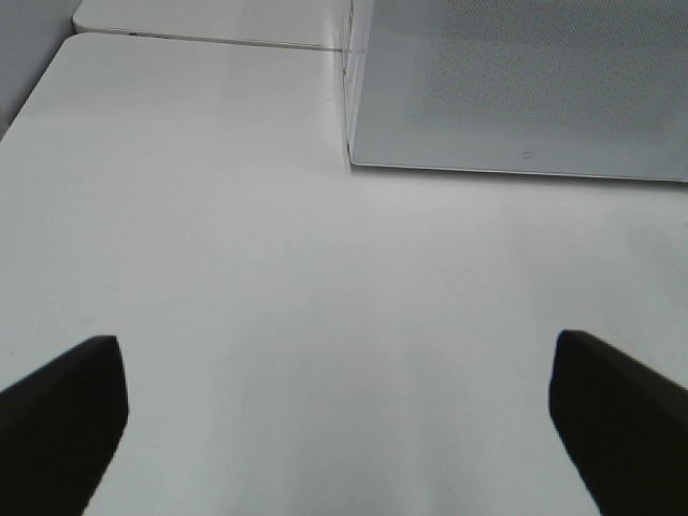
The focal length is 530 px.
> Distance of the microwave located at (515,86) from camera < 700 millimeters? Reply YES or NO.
YES.
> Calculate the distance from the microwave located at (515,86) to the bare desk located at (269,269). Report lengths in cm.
27.2 centimeters.
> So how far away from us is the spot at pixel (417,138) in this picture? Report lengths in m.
0.513 meters.
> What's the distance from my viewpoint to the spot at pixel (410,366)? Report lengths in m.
0.406 meters.
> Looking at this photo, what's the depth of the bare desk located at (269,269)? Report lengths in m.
0.463 meters.
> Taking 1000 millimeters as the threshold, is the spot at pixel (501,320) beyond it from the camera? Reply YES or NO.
NO.
